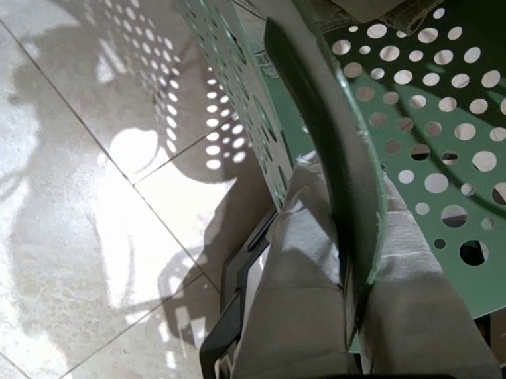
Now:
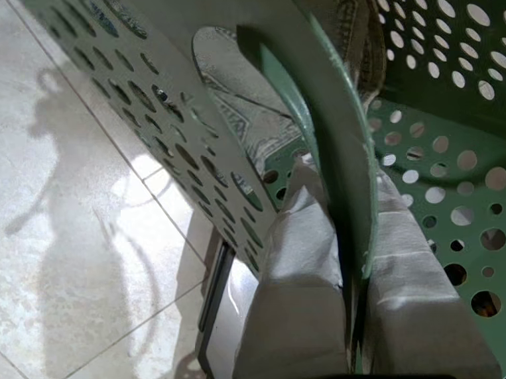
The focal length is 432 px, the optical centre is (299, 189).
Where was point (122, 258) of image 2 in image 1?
[114, 260]
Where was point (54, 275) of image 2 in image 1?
[49, 279]
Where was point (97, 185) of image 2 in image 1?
[88, 190]
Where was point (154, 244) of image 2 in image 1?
[147, 247]
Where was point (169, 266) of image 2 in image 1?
[161, 267]
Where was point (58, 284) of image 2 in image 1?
[54, 287]
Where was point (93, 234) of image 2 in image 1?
[86, 238]
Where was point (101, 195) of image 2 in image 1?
[93, 200]
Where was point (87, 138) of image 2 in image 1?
[78, 145]
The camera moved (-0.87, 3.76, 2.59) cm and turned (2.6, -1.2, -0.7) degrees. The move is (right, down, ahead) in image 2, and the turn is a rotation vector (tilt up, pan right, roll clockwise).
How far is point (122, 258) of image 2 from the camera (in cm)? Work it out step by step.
Match in image 1: (114, 260)
Lens distortion: small
Without the rotation = (114, 260) rotated by (-2.6, 1.2, 0.7) degrees = (122, 277)
Shift in y = 277 − 258 = 19 px
Pixels from centre = 277 − 189 = 88 px
Depth = (focal length × move down − pixels from centre × move ahead) / shift = (432 × 3.76 − 88 × 2.59) / 19 = (1624.32 − 227.92) / 19 = 1396.4 / 19 = 73.5 cm
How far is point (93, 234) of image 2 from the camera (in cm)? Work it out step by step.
Match in image 1: (86, 238)
Lens distortion: small
Without the rotation = (86, 238) rotated by (-2.6, 1.2, 0.7) degrees = (95, 255)
Shift in y = 255 − 234 = 21 px
Pixels from centre = 255 − 189 = 66 px
Depth = (focal length × move down − pixels from centre × move ahead) / shift = (432 × 3.76 − 66 × 2.59) / 21 = (1624.32 − 170.94) / 21 = 1453.38 / 21 = 69.2 cm
